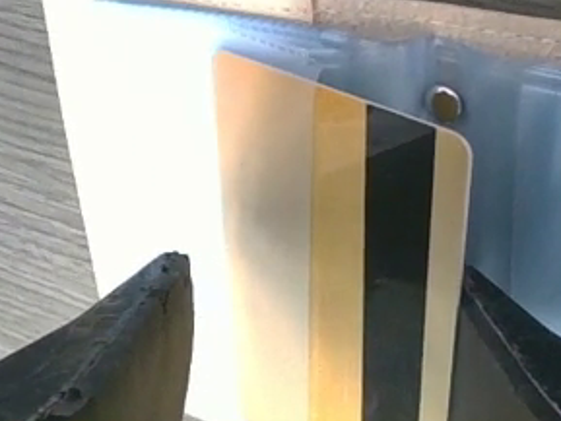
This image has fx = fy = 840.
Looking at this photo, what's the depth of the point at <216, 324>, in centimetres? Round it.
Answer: roughly 17 centimetres
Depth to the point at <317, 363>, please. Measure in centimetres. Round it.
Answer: roughly 15 centimetres
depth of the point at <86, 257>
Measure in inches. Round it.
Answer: roughly 8 inches
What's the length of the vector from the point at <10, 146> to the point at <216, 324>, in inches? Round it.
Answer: roughly 3 inches
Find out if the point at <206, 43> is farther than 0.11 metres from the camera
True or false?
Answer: true
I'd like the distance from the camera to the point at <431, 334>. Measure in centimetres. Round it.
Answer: roughly 13 centimetres
